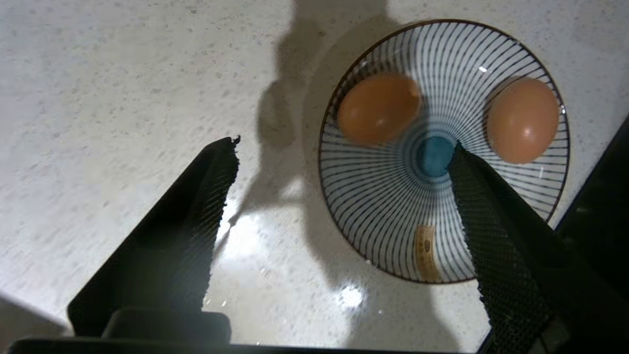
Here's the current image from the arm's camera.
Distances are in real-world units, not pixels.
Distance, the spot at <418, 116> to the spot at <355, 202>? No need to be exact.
3 in
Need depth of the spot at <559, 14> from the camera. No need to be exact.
11 in
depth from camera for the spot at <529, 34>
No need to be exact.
11 in
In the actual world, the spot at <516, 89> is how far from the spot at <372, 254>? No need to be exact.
6 in
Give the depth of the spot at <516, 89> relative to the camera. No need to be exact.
9 in
